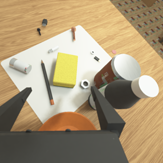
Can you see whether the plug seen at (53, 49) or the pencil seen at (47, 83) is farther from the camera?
plug
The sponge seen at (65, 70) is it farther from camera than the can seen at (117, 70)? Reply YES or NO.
YES.
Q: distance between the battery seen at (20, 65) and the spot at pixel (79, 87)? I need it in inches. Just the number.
6.9
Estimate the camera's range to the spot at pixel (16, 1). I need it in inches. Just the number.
12.9
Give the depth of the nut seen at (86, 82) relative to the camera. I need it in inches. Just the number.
11.2
